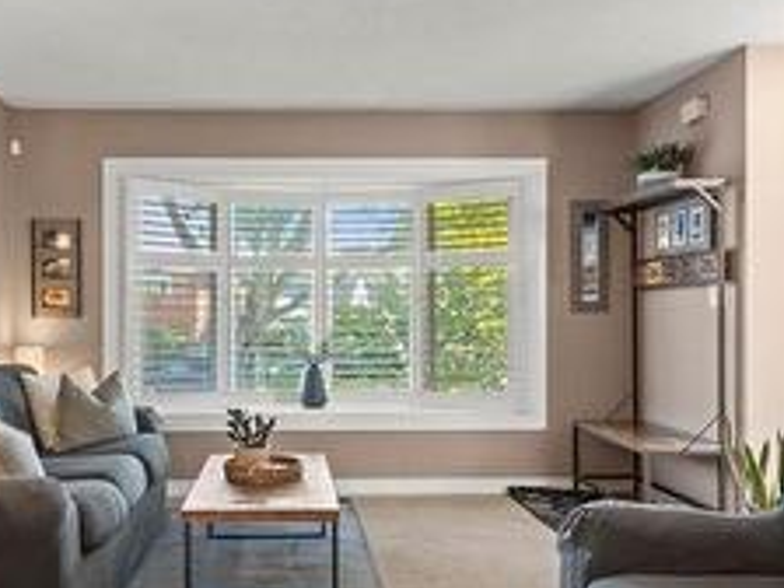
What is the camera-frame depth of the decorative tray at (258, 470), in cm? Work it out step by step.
Edge pixels: (224, 474), (302, 470)
Actual size across the view ≈ 33.9 cm
Size in pixels = √((302 - 224)² + (474 - 470)²) = 78 px
Focal length ≈ 840 px
Distance = focal length · actual size / size in pixels = 840 · 33.9 / 78 = 365.1 cm
